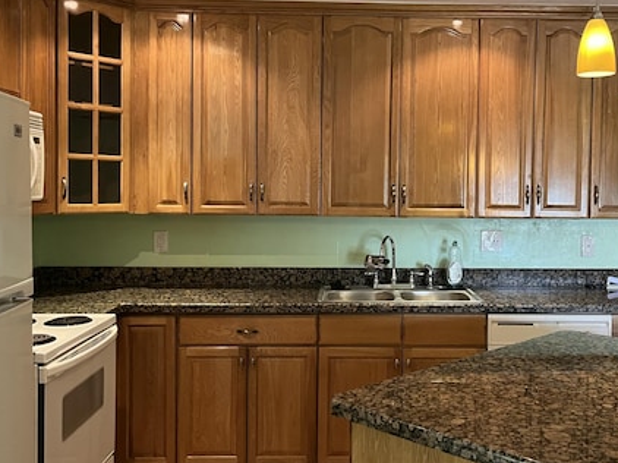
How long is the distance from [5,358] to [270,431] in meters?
1.63

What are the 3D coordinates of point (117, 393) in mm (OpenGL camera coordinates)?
(-911, -774, -3160)

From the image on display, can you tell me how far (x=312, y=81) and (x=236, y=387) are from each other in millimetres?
1596

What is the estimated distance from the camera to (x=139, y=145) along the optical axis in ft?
11.0

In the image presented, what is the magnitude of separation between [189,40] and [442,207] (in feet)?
5.22

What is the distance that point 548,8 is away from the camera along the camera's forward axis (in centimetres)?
319

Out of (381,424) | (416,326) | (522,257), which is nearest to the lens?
(381,424)

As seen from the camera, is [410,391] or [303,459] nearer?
[410,391]

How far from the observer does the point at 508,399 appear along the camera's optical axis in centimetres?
155

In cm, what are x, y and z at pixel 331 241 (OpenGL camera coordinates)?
(13, -5, -364)

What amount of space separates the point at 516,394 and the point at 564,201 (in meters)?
1.98

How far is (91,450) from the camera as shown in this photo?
2.66 metres

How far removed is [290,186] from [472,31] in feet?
4.15

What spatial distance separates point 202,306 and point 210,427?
599mm

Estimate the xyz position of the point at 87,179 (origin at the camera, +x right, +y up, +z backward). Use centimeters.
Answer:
(-110, 26, -324)

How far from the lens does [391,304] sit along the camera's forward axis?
305 cm

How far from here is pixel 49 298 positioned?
3285 millimetres

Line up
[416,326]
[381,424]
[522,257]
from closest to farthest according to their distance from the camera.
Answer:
1. [381,424]
2. [416,326]
3. [522,257]

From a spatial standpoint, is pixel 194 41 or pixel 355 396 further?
pixel 194 41

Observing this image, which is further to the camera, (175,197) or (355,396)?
(175,197)

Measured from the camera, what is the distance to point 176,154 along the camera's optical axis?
3.36 meters

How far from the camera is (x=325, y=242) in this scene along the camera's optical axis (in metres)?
3.65

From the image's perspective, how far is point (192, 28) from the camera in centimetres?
332
